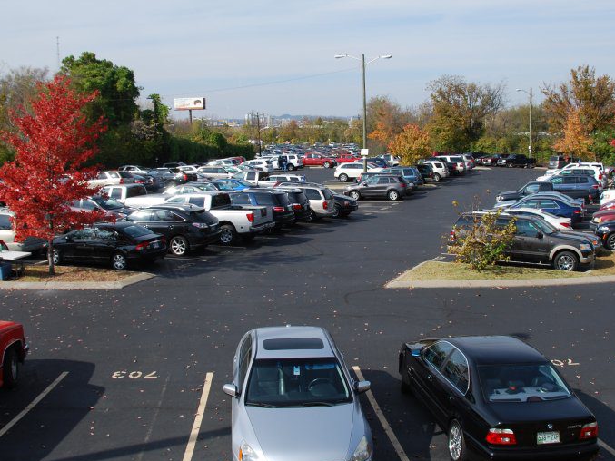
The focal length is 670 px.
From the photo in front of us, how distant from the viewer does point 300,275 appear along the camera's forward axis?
19.4 metres

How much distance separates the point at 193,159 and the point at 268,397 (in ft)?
229

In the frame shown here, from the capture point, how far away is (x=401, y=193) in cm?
3995

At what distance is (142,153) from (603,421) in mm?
59779

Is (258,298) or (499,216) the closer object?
(258,298)

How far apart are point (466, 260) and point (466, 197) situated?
21.8 metres

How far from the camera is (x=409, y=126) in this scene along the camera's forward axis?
175ft

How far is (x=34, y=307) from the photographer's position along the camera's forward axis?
16363 mm

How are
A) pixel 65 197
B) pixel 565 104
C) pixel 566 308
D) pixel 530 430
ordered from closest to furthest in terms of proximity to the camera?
1. pixel 530 430
2. pixel 566 308
3. pixel 65 197
4. pixel 565 104

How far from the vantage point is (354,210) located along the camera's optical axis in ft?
114

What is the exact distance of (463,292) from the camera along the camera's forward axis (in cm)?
1721

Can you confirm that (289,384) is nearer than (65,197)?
Yes

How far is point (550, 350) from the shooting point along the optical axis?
12473mm

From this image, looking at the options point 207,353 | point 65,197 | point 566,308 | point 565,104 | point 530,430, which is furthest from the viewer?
point 565,104

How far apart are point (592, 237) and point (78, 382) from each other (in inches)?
613

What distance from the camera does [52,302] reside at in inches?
661

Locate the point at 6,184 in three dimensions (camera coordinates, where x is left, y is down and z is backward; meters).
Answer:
(8.39, -1.29, -18.91)

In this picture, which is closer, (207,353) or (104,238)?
(207,353)

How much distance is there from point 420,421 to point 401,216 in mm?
23737

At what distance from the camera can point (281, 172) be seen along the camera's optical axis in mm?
62385

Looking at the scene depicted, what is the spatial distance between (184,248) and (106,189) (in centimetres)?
1032

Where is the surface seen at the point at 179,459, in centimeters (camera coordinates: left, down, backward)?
(157, 281, -837)

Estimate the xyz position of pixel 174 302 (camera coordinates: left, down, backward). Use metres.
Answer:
(3.21, 1.75, -16.45)
